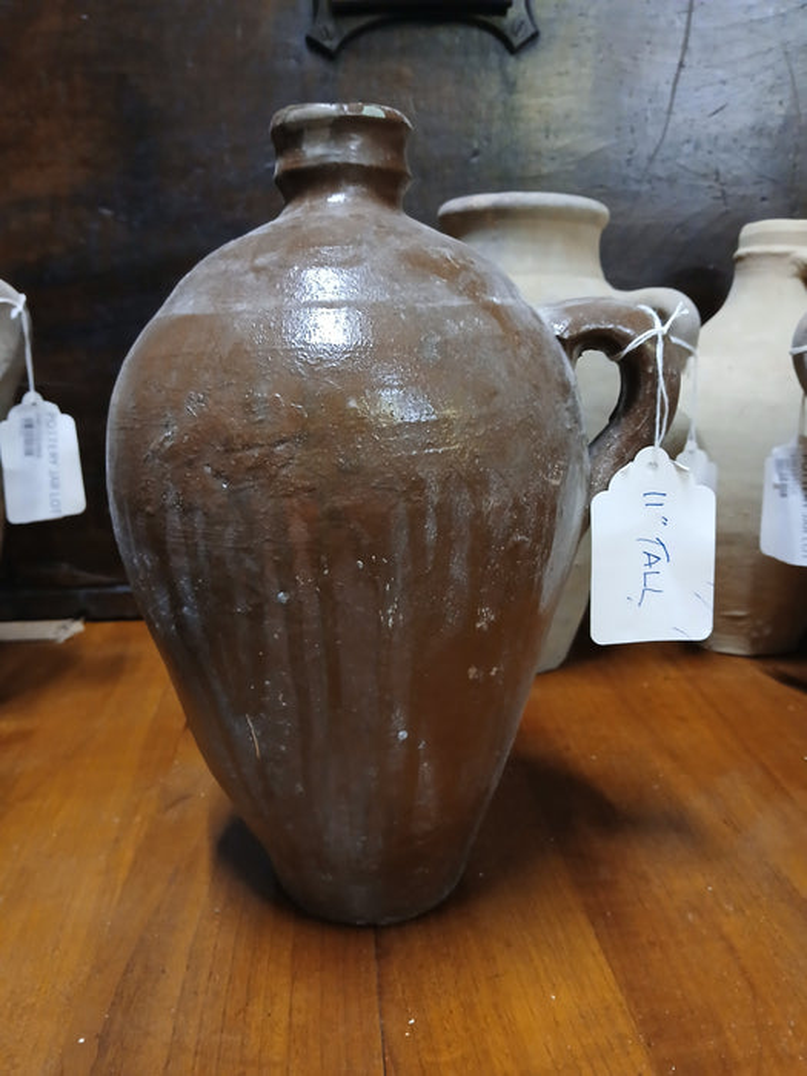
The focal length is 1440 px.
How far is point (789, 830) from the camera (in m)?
0.583
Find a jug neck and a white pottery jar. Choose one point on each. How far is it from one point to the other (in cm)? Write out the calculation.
Jug neck: at (531, 231), depth ≈ 69.8 cm
White pottery jar: at (563, 274), depth ≈ 70.3 cm
Offset across the image ≈ 2.6 cm
Depth offset = 70.3 - 69.8 = 0.5 cm
Total distance = √(offset across the image² + depth offset²) = √(2.6² + 0.5²) = 2.6 cm
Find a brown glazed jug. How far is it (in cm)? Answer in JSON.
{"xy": [360, 511], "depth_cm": 45.7}
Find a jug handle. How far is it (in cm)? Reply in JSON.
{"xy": [634, 375], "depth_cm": 53.9}
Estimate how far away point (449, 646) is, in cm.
47.7
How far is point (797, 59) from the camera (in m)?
0.783
